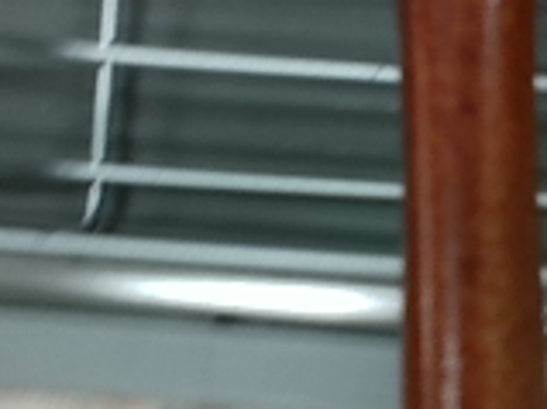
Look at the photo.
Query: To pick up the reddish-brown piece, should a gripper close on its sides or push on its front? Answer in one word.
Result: Sides
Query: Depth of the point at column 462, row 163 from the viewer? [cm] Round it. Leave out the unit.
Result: 8
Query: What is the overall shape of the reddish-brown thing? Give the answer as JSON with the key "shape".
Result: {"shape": "cylinder"}
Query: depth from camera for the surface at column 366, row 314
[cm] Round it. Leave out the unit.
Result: 21
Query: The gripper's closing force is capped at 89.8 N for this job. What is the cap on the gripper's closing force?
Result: 89.8 N
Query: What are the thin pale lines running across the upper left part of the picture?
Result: They look like thin white or light grey bars, similar to those of a wire rack.
